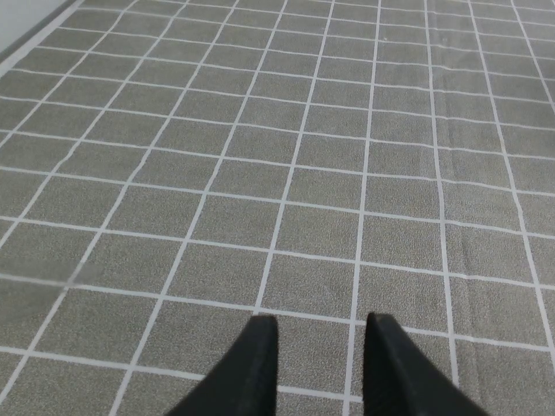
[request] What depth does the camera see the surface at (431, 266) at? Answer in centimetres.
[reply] roughly 28.5 cm
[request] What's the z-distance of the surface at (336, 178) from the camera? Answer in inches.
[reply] roughly 13.4 in
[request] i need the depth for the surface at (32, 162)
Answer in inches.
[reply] roughly 13.6 in
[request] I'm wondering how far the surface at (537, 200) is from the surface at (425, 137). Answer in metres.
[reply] roughly 0.089 m
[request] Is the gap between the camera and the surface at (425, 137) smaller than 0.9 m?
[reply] yes
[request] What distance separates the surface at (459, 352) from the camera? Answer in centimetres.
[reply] roughly 24.6 cm
